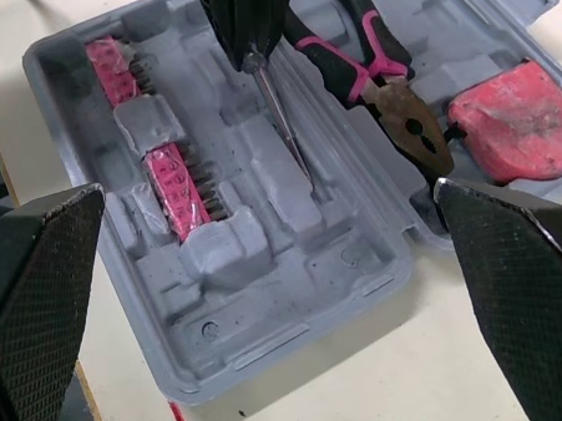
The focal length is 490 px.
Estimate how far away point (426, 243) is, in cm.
21.6
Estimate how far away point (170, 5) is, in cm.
27.9
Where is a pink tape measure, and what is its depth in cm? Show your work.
Location: (515, 113)
Endpoints: (489, 79), (557, 177)
Span in the image = √((557 - 489)² + (177 - 79)²) = 119 px
Real span ≈ 5.8 cm
Depth = focal length × real span / span in the image = 490 × 5.8 / 119 = 23.9 cm
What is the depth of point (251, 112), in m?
0.25
